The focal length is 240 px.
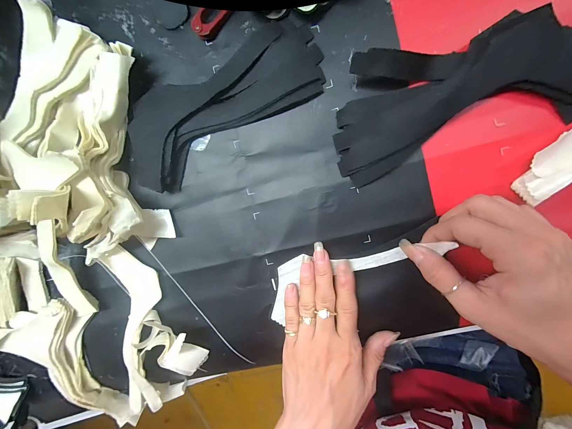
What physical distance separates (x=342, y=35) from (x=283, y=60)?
5.4cm

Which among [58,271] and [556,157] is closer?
[556,157]

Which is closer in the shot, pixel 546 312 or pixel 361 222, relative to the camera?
pixel 546 312

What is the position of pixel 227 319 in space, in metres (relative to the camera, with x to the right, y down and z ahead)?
(-0.060, 0.110, 0.254)

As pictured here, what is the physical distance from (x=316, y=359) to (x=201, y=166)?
20.5 cm

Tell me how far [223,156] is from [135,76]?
0.112m

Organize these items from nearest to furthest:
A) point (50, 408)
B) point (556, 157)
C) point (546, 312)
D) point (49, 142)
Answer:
point (546, 312) → point (556, 157) → point (49, 142) → point (50, 408)

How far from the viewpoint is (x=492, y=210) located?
0.173 metres

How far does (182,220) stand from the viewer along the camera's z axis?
251 millimetres

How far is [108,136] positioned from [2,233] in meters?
0.154

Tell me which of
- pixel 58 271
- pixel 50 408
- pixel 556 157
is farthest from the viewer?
pixel 50 408

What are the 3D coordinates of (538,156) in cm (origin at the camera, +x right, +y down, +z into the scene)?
(18.9, -4.4, 18.3)

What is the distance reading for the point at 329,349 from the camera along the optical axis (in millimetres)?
210

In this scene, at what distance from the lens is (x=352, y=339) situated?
212mm

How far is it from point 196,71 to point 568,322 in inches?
12.87

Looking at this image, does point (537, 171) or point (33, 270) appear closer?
point (537, 171)

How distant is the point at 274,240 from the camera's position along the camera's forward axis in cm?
23.9

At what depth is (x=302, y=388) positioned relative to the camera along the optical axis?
0.683 ft

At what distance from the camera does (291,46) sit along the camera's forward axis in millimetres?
208

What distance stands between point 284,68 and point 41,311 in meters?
0.342

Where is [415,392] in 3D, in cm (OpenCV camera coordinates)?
(14.9, 20.5, 28.0)

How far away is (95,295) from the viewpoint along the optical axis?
0.273 metres

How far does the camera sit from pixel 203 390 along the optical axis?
1094 mm
